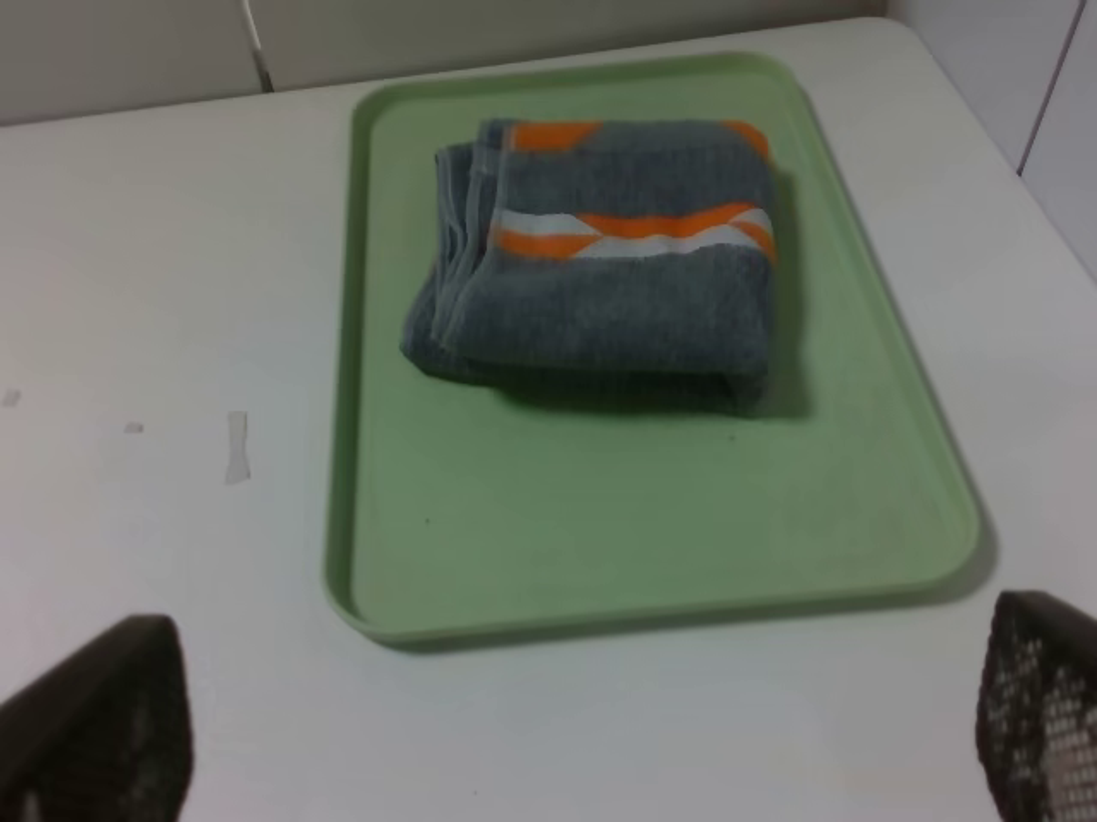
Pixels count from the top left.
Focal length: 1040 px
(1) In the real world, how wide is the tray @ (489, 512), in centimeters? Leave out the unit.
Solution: 26.4
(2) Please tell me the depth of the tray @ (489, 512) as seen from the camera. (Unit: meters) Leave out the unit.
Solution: 0.441
